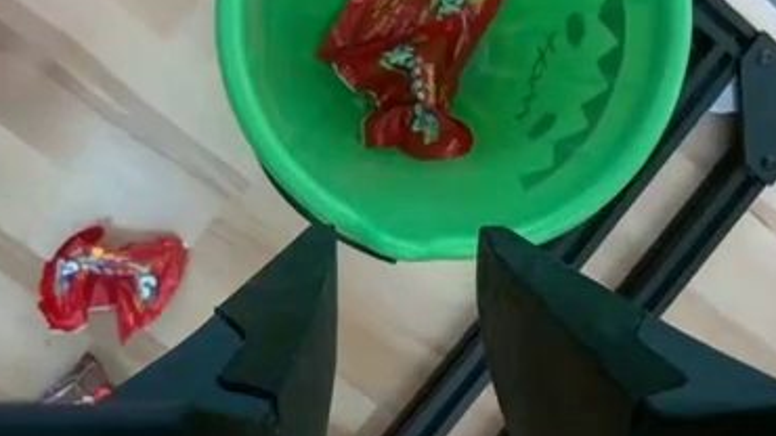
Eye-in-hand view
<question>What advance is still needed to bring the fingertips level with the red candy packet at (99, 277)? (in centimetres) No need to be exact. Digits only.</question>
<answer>20</answer>
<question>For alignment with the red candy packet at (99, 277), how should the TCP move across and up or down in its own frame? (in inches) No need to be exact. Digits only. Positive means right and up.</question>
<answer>(-6, -5)</answer>
